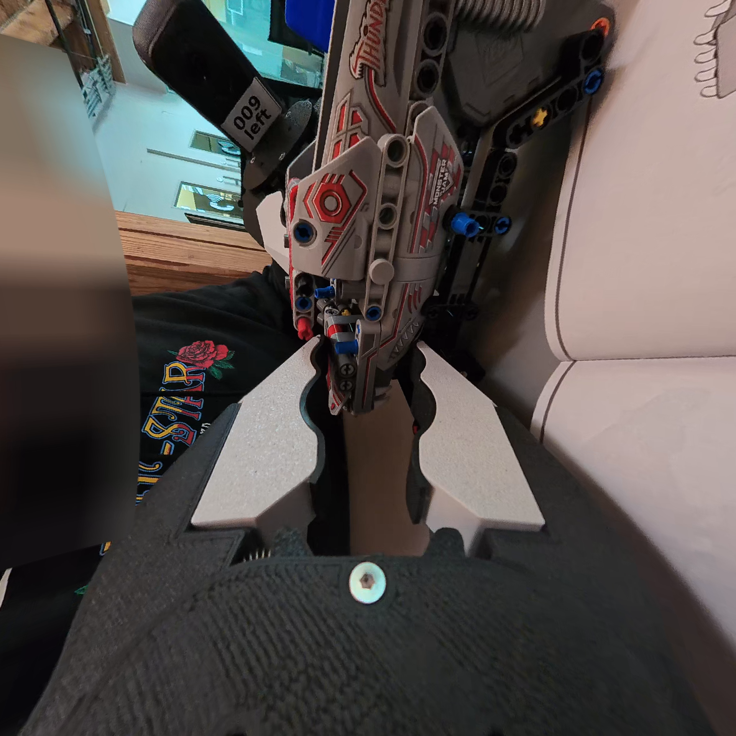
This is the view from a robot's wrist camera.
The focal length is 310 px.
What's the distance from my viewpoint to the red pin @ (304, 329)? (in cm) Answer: 12.6
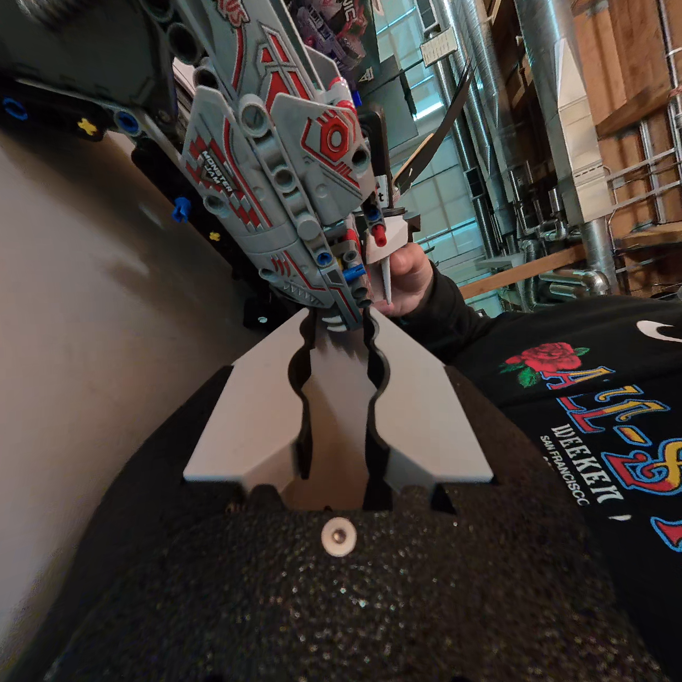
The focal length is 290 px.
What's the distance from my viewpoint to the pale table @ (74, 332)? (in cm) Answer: 8.2
